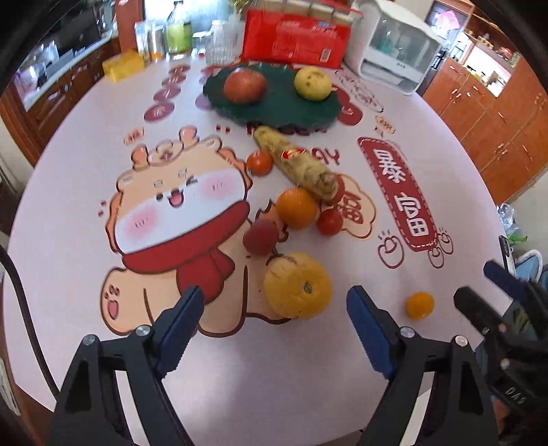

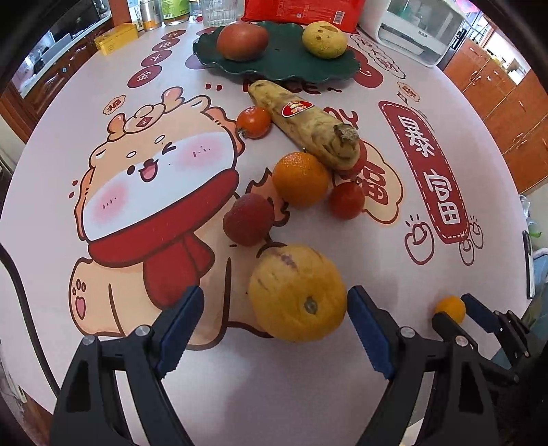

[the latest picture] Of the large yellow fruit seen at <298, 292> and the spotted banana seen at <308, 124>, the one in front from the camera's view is the large yellow fruit.
